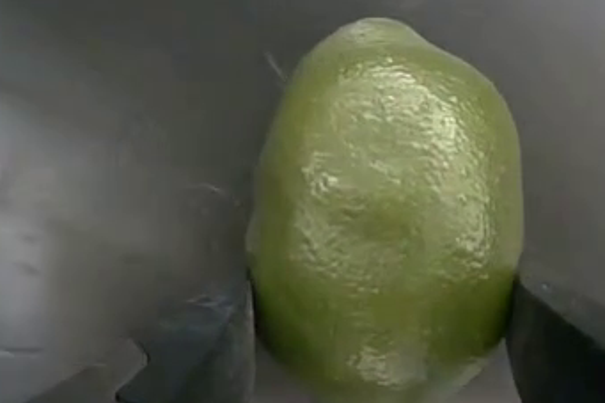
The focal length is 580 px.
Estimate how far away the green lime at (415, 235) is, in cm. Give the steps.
Real size ≈ 4.8 cm
Edge pixels: (252, 211), (521, 252)
Apparent size = √((521 − 252)² + (252 − 211)²) = 272 px
Distance = focal length × real size / apparent size = 580 × 4.8 / 272 = 10.2 cm
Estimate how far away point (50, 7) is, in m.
0.16
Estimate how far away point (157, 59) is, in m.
0.16
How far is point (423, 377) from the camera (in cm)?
9.7
